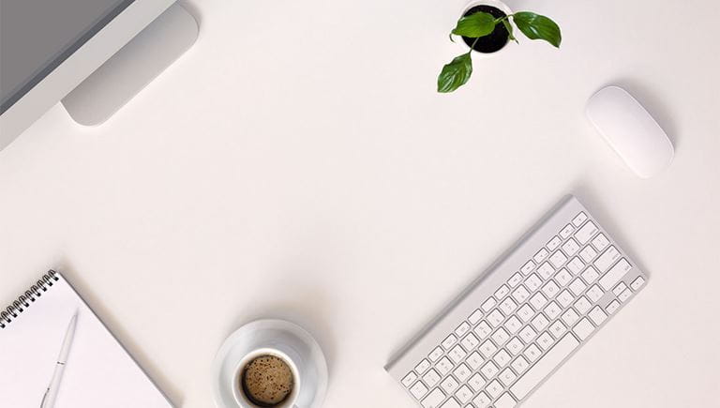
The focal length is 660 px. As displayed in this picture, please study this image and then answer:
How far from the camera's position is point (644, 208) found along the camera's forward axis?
0.84 metres

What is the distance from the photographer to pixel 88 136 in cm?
81

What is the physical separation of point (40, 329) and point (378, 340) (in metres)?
0.41

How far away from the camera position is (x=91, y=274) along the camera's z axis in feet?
2.64

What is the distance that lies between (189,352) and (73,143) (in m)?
0.29

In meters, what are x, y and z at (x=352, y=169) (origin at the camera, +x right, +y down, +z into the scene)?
(-0.01, -0.04, 0.82)

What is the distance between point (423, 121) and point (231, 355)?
37 cm

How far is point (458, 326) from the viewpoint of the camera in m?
0.81

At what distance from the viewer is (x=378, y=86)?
32.5 inches

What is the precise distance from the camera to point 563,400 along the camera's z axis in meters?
0.84

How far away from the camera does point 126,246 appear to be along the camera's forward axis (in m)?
0.81

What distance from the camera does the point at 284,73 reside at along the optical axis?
0.82 m

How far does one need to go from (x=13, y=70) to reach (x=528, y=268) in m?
0.60

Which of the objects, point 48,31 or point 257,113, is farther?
point 257,113

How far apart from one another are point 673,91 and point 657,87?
0.07ft

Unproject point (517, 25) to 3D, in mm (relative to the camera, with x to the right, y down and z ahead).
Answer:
(177, -200, 741)

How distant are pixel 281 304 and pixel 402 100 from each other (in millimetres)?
295

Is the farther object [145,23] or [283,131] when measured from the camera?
[283,131]

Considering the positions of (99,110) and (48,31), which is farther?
(99,110)

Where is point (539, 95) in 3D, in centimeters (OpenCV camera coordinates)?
(23, -14, 83)

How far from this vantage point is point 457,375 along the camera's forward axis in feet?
2.67
